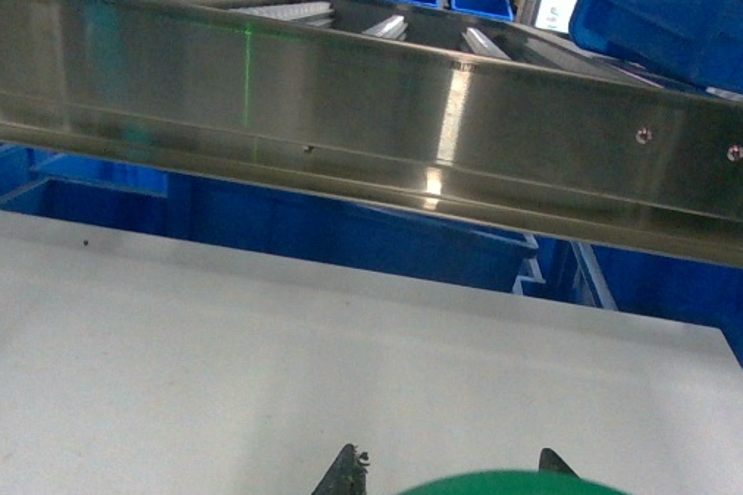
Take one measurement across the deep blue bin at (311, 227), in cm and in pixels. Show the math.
Physical span ≈ 44.4 cm
Edge pixels: (170, 204), (520, 263)
Span in the image = √((520 - 170)² + (263 - 204)²) = 355 px
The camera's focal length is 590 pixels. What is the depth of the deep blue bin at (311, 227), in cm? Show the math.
Depth = focal length × physical span / span in the image = 590 × 44.4 / 355 = 73.8 cm
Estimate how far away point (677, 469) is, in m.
0.36
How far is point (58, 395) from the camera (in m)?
0.34
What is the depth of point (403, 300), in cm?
44.5
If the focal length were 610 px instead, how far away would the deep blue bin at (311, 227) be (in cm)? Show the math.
Depth = focal length × physical span / span in the image = 610 × 44.4 / 355 = 76.3 cm
